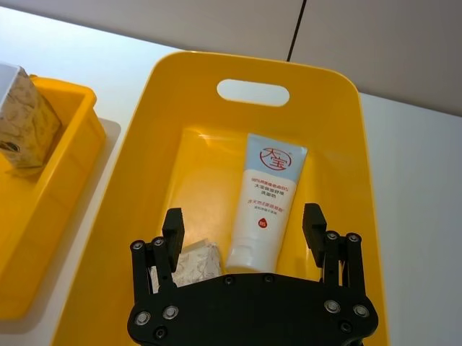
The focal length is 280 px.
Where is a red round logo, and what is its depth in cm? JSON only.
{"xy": [276, 159], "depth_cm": 34.8}
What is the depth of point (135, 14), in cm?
41.0
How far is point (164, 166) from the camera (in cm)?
32.1
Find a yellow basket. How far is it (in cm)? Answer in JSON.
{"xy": [253, 60], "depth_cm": 26.7}
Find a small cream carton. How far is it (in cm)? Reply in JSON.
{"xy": [193, 263], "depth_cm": 28.7}
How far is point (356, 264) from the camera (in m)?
0.139
